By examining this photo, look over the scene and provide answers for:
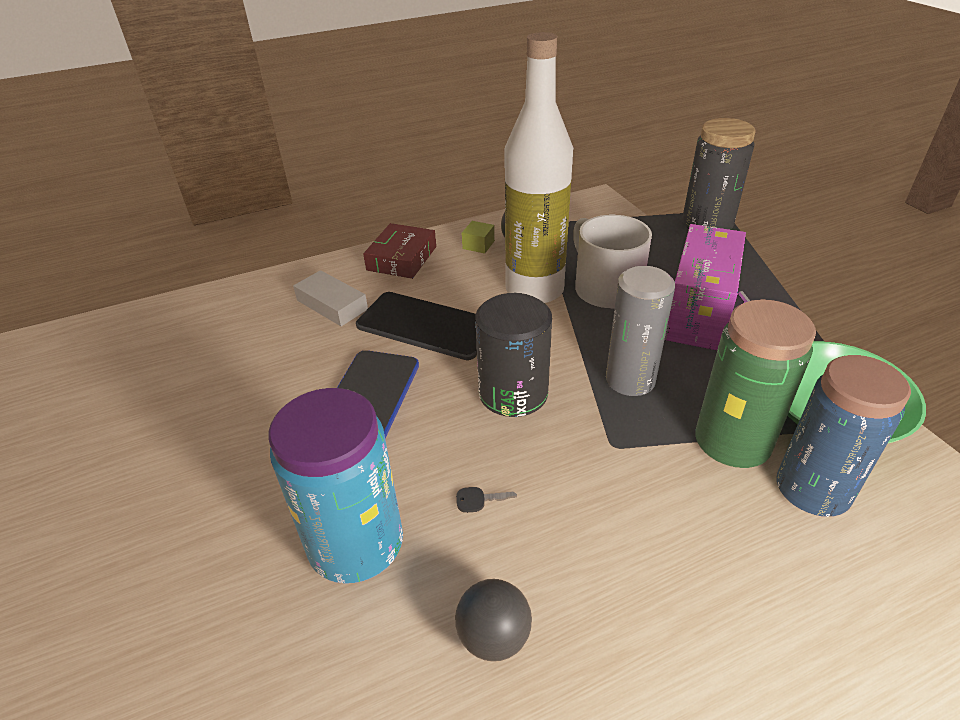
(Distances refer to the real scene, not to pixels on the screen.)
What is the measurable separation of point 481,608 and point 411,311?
423 mm

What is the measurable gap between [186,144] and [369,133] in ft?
3.38

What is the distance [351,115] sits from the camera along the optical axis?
3376mm

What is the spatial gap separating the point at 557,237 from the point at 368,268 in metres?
0.27

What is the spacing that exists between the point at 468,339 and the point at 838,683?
472 millimetres

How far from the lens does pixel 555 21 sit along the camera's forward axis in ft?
15.01

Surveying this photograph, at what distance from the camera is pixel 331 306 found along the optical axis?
78.8 centimetres

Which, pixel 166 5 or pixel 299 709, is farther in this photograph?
pixel 166 5

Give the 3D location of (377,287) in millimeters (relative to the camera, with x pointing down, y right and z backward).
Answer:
(-95, -135, -856)

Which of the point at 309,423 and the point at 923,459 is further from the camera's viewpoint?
the point at 923,459

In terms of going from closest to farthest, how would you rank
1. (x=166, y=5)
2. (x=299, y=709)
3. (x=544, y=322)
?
(x=299, y=709) < (x=544, y=322) < (x=166, y=5)

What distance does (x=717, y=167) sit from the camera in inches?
33.59

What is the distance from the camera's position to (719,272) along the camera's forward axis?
0.71m

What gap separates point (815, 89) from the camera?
344.2cm

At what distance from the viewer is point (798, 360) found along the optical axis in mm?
526

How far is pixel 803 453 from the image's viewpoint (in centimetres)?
54.3

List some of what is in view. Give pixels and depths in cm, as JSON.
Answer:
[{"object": "ball", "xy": [493, 620], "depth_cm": 45.4}, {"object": "box", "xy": [400, 250], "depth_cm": 86.9}]

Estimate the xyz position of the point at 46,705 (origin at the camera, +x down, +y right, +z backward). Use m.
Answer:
(0.251, -0.315, -0.473)
